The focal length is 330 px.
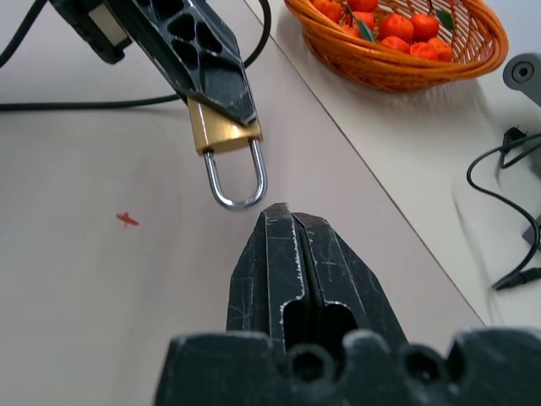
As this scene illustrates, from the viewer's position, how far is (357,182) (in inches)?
11.96

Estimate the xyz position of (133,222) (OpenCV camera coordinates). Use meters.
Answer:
(-0.090, 0.013, 0.225)

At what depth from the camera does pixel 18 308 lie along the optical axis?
17.9 centimetres

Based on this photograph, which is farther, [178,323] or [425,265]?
[425,265]

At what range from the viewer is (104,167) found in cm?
24.3

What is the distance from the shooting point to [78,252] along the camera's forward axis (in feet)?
0.669

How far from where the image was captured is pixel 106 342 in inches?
7.13

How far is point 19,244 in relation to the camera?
0.650 feet

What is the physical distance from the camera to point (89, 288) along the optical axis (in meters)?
0.194

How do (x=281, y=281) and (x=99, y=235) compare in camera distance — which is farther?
(x=99, y=235)

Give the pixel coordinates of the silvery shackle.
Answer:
(237, 183)

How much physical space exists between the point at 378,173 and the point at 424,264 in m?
0.091

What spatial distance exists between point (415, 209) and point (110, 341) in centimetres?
25.8

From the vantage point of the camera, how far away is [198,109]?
4.34 inches

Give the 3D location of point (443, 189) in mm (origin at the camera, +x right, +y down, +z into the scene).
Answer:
(171, -13, 324)

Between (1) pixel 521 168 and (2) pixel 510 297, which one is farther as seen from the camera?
(1) pixel 521 168

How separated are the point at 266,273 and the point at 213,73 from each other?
0.234ft

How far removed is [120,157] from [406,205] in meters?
0.243
